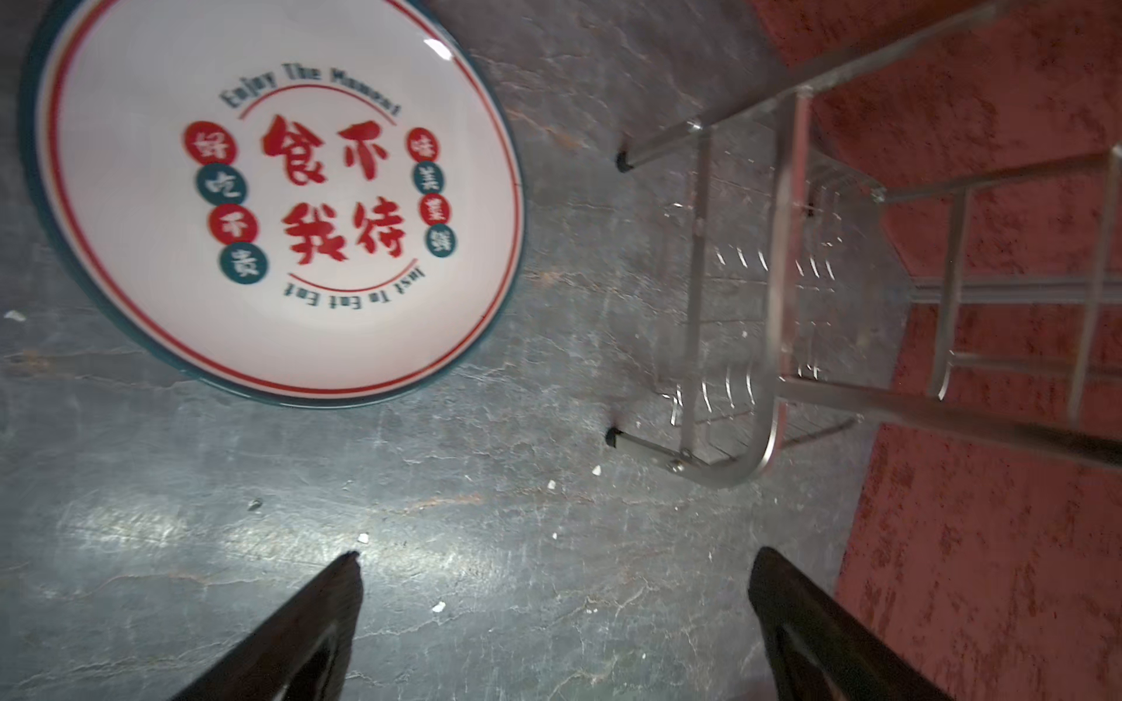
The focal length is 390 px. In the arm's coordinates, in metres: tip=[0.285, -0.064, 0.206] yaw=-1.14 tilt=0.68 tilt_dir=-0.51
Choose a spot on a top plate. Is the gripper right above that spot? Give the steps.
Top plate: pixel (270, 162)
Spot straight below the gripper: (394, 405)
Offset right in the picture ≈ -0.057 m
Offset up in the picture ≈ 0.125 m
Picture right, in the arm's axes = (cos(yaw), sin(yaw)) = (cos(-1.14), sin(-1.14)) = (0.418, -0.909)
Picture up, in the arm's axes = (-sin(yaw), cos(yaw)) = (0.909, 0.418)
Move = offset right × picture right + offset up × picture up = -0.057 × (0.418, -0.909) + 0.125 × (0.909, 0.418) = (0.090, 0.104) m
Goal = tip + move = (0.285, -0.064) + (0.090, 0.104) = (0.375, 0.040) m
Length of the move = √(0.090² + 0.104²) = 0.138 m
Lined up (within 0.02 m)? 0.138 ≥ 0.02, so no
